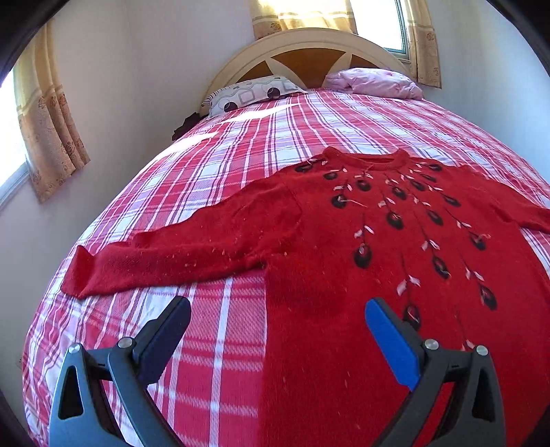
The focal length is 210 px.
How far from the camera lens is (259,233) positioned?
0.239 meters

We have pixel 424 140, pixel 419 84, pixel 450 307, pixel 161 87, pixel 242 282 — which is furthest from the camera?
pixel 161 87

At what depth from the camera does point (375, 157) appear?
0.331m

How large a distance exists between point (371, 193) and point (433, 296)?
162 millimetres

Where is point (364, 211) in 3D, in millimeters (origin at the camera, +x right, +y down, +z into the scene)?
(104, -30, 237)

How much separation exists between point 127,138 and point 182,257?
1.648 metres

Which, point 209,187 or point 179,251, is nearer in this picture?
point 179,251

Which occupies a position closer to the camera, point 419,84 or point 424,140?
point 424,140

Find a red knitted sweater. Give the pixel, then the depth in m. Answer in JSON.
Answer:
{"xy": [361, 275], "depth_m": 0.177}

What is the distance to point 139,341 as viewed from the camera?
0.209 feet

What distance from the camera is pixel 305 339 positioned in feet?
0.480

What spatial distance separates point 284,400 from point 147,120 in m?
2.091

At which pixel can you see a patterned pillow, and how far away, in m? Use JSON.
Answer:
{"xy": [251, 96], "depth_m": 1.014}

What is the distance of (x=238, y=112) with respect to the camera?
0.917 meters

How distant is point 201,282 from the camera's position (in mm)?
213

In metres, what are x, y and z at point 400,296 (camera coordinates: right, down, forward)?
(0.106, 0.051, 0.154)

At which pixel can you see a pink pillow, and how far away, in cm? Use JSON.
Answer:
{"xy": [375, 83], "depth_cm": 87.8}

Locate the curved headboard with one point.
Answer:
[303,52]

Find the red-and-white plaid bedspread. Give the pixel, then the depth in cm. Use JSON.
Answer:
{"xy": [213, 165], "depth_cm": 43.4}

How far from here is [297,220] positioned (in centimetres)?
24.4

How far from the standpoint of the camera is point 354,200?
0.836 feet

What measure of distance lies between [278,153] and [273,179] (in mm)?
115
